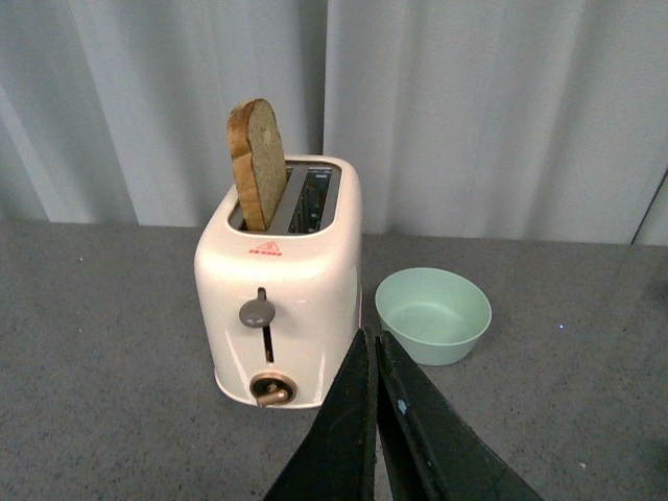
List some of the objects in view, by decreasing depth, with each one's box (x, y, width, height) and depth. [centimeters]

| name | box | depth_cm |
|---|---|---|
| light green bowl | [376, 268, 116, 97] | 48.1 |
| bread slice | [228, 99, 59, 133] | 33.0 |
| white toaster | [194, 156, 167, 252] | 29.0 |

